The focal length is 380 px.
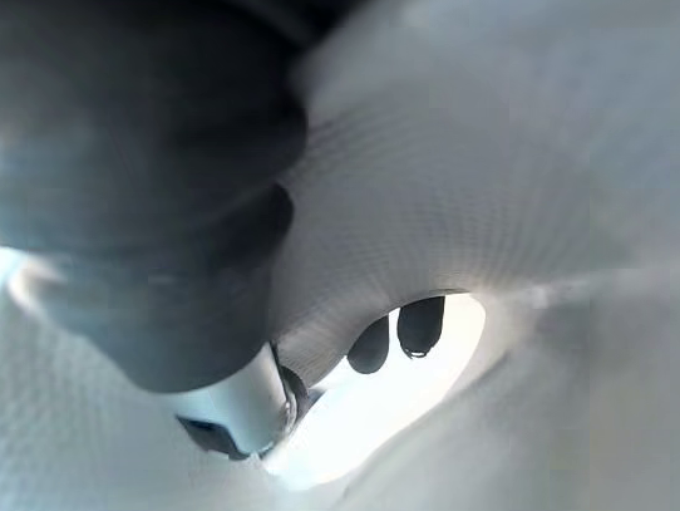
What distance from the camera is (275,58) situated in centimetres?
4.6

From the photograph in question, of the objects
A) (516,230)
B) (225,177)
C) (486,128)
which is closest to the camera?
(225,177)

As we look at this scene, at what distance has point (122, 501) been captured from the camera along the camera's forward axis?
0.216 feet

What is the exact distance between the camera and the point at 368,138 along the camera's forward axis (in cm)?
6.8

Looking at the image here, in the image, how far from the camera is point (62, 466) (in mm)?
60

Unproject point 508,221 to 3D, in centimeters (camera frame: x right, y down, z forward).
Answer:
(4.2, -0.8, 9.5)

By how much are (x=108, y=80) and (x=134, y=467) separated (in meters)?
0.066

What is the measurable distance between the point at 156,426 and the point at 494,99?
8.6cm

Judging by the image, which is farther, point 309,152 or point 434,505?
point 434,505

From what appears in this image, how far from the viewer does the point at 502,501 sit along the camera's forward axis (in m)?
0.105

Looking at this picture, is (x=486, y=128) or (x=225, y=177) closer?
(x=225, y=177)

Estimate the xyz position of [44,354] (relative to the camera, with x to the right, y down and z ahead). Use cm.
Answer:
(-4.7, 1.6, 6.0)

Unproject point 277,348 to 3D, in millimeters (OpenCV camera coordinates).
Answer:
(-17, 26, 103)

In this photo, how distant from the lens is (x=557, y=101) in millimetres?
67

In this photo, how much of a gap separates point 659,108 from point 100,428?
113 millimetres

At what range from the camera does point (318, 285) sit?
9.5cm

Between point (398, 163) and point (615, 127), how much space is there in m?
0.041

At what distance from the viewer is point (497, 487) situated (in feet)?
0.356

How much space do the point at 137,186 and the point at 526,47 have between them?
5.9cm

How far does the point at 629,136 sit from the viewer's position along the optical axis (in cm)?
7.2

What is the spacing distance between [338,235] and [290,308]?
0.078 ft

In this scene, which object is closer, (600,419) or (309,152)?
(309,152)

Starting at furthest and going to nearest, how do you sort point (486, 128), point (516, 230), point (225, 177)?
point (516, 230) → point (486, 128) → point (225, 177)
